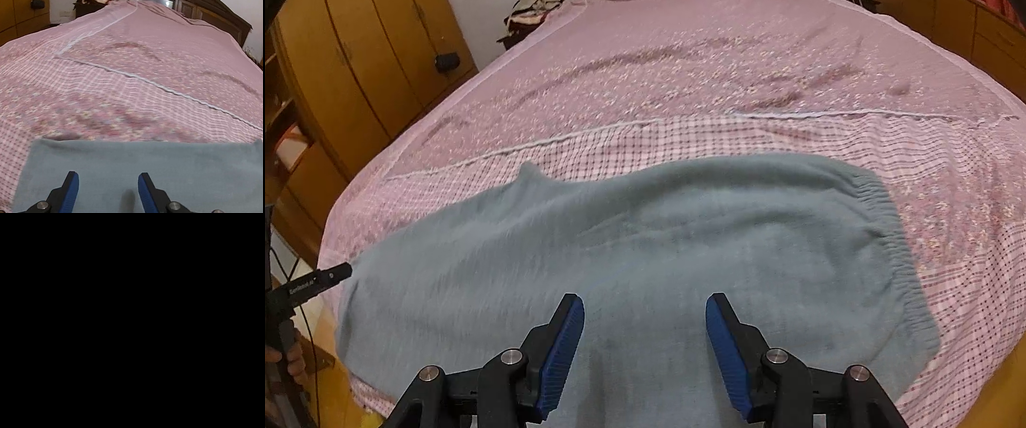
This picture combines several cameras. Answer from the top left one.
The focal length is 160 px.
What depth does the camera see the pants at (164,165) at?
=> 159 mm
I'd like the distance from the camera to the point at (138,197).
=> 131 mm
So how far away from us is the point at (28,54) in this picture?
=> 269 mm
Depth estimate for the point at (22,147), please.
=> 149 mm
Estimate, in the real 3D scene, the distance from the point at (157,20) to the point at (22,147).
=> 1142 mm
Camera distance of the point at (157,196)?
=> 82 mm
Hey, which is nearer the camera, the point at (5,171) or the point at (66,101)?
=> the point at (5,171)
What's the range from the camera to the point at (157,20)?
=> 998 mm
